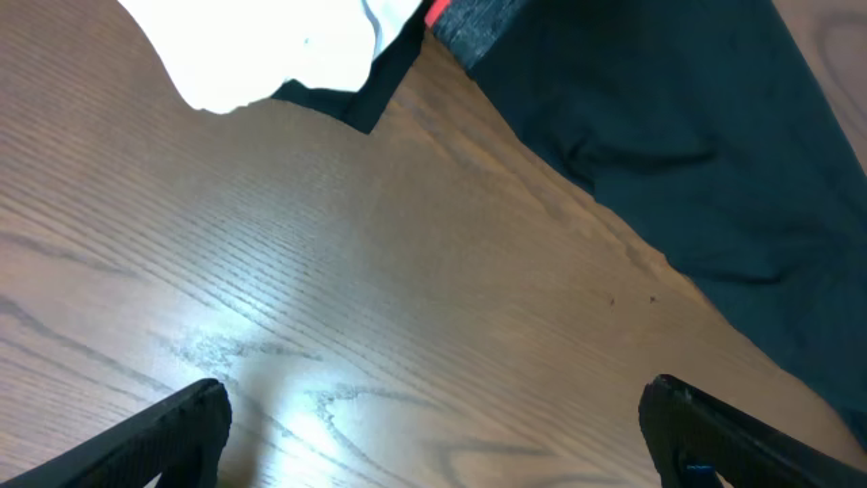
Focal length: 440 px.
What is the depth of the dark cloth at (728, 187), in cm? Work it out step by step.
Real size ≈ 18.5 cm
Opposite edges: (666, 258), (818, 86)
Size in pixels = √((818 − 666)² + (258 − 86)²) = 230 px
Depth = focal length × real size / size in pixels = 440 × 18.5 / 230 = 35.4 cm
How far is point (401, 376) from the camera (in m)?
0.36
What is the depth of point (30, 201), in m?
0.29
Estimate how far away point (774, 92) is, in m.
0.36
